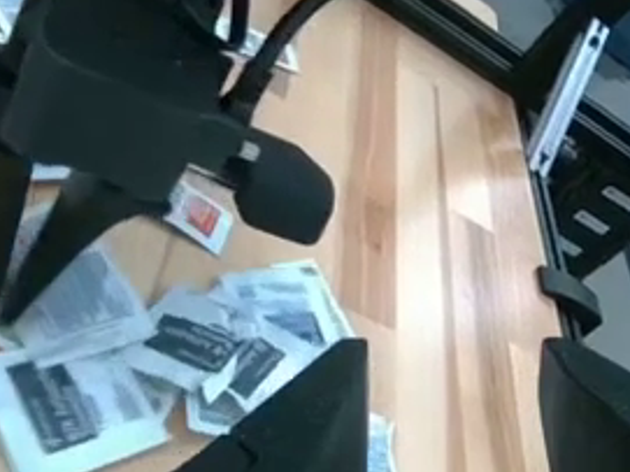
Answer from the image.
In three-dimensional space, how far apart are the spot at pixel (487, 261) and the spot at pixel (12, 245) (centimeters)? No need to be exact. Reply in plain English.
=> About 32 cm.
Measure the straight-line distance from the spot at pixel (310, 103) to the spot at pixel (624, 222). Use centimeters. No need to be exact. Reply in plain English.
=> About 45 cm.
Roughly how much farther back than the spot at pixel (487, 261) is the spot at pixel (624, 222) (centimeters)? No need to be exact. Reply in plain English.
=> The spot at pixel (624, 222) sits 28 cm further back.
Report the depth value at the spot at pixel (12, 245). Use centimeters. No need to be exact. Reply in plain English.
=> About 28 cm.
